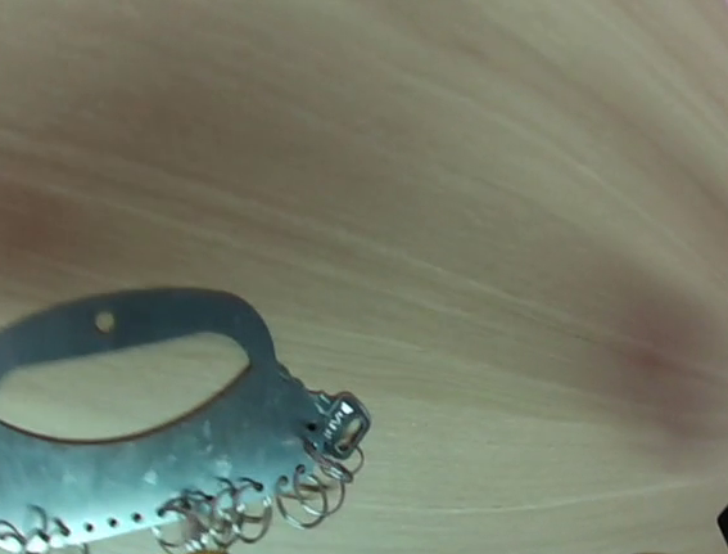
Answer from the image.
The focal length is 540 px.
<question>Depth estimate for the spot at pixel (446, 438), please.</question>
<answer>I'd say 23.2 centimeters.</answer>
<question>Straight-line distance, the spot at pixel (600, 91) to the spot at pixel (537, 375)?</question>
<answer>Around 17.8 centimeters.</answer>
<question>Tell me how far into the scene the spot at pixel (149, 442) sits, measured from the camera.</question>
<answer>17.5 centimeters from the camera.</answer>
